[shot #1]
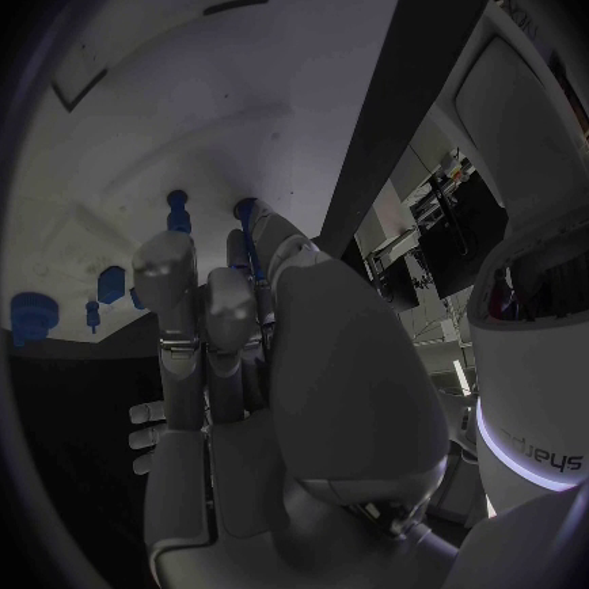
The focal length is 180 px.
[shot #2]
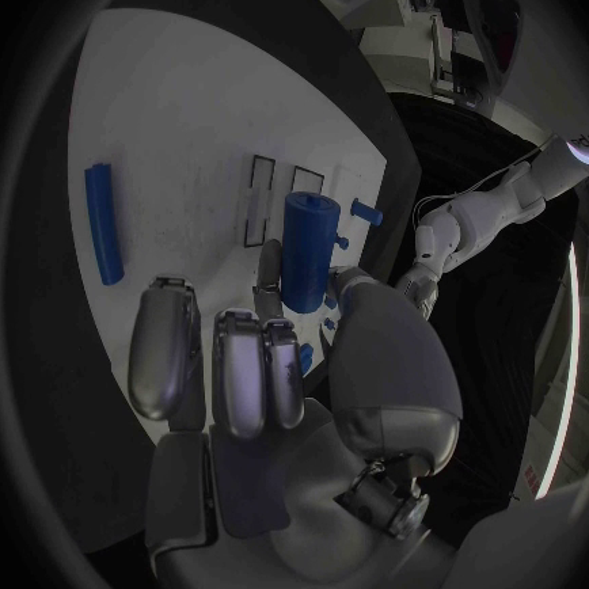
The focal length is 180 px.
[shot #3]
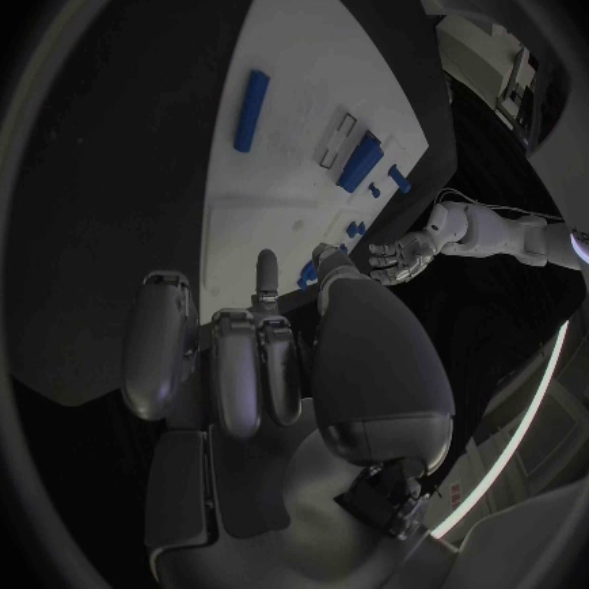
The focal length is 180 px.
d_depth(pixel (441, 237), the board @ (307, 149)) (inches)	6.3
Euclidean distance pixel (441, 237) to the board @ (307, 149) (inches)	14.4
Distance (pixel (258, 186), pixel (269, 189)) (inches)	0.6
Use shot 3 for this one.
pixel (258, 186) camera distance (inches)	7.1
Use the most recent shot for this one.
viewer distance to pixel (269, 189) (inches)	7.5
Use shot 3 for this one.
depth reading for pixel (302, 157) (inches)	7.0
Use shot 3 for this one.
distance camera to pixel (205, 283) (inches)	9.4
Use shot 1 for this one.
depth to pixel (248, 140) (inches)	3.3
